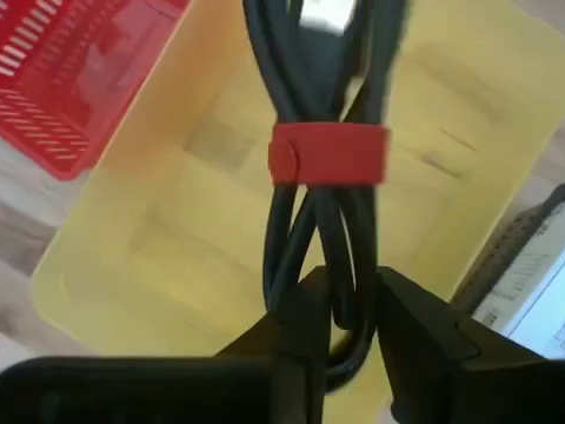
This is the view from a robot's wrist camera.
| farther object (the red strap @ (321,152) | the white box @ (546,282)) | The white box. |
